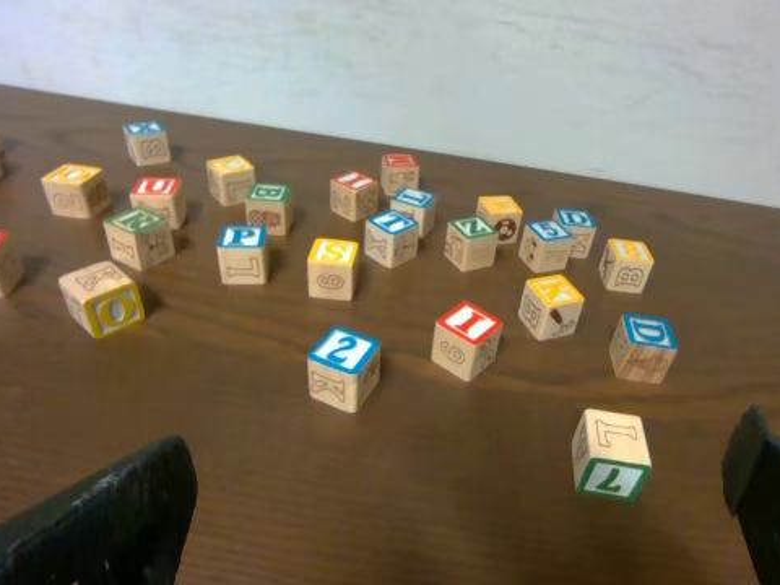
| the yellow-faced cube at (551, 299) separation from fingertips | 0.259 meters |
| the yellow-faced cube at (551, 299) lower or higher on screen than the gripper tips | higher |
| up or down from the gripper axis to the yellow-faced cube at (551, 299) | down |
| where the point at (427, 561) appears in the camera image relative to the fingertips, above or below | below |
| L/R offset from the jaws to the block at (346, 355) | left 0.058 meters |
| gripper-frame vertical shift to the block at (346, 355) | down 0.076 meters |
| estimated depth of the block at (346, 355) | 0.279 meters |
